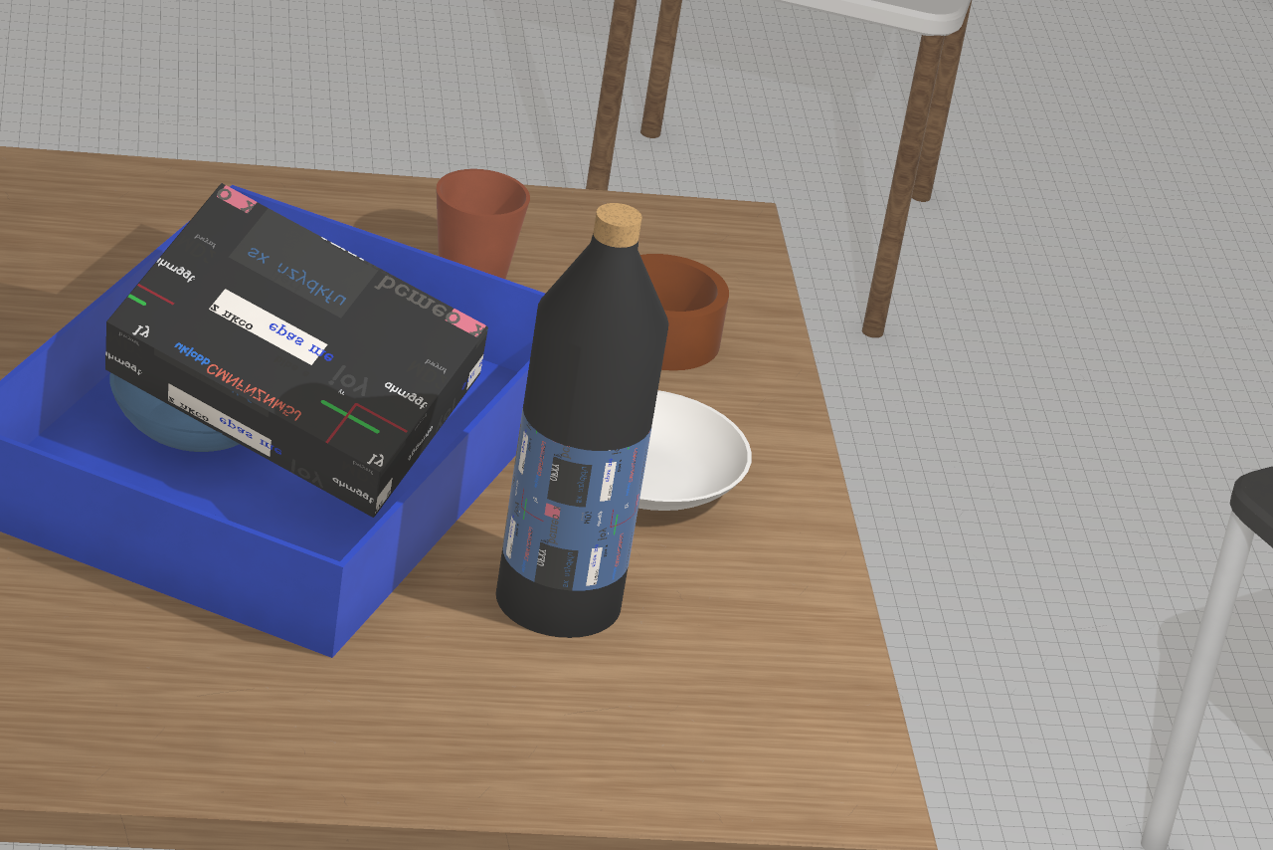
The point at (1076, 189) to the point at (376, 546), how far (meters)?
About 2.79m.
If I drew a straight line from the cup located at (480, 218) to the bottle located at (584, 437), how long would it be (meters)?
About 0.44m.
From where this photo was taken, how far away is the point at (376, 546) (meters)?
About 2.52m.
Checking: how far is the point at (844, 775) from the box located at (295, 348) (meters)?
About 0.49m.
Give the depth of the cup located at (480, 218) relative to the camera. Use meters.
About 2.87m.
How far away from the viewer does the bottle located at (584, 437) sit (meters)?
About 2.48m.
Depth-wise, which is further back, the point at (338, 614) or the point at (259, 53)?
The point at (259, 53).
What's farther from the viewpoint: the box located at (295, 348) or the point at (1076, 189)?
The point at (1076, 189).
